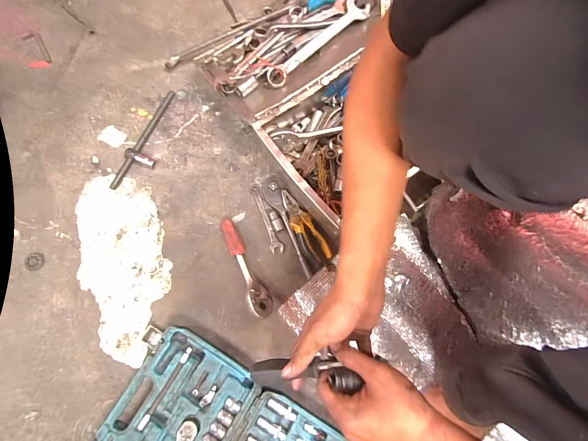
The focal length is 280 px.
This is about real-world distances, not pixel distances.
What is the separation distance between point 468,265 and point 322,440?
0.391m

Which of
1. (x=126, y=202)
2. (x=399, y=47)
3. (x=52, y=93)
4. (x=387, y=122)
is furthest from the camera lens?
(x=52, y=93)

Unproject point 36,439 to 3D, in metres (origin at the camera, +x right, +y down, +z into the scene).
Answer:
(-0.450, 0.383, 0.496)

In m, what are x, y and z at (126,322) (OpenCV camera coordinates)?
(-0.314, 0.192, 0.534)

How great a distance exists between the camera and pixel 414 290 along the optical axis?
0.512m

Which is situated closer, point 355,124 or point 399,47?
point 399,47

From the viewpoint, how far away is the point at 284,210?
21.82 inches

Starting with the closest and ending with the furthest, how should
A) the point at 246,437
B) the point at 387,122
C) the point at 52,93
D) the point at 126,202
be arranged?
the point at 387,122 → the point at 246,437 → the point at 126,202 → the point at 52,93

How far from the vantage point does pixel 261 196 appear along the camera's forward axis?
576 millimetres

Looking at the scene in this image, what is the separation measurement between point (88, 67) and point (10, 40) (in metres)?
0.220

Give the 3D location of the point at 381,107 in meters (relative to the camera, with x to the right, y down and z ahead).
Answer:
(0.085, -0.109, 0.276)

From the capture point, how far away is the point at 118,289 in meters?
0.548

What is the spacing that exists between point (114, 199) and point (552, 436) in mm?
714

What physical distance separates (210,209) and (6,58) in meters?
0.625

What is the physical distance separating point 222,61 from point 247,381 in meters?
0.624

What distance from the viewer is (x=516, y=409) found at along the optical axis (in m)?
0.282

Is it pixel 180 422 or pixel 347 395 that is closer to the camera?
pixel 347 395

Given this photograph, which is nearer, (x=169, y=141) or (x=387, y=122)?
(x=387, y=122)

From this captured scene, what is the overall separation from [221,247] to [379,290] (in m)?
0.343

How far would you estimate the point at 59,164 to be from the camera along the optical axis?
605mm

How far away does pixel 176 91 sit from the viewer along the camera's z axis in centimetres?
63.7

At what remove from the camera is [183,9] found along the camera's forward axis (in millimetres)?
692

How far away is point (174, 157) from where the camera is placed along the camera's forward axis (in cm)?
60.1
